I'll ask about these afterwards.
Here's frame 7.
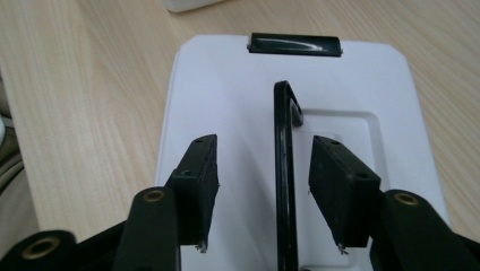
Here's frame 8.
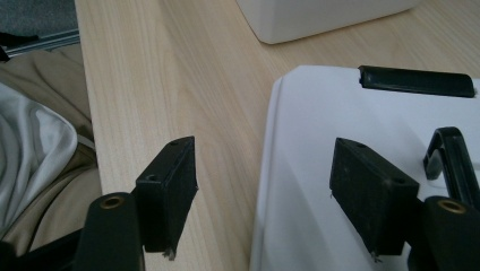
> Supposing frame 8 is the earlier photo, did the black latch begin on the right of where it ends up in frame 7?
yes
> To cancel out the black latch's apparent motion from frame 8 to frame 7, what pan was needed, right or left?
left
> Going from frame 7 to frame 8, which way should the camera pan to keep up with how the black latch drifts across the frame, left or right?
right
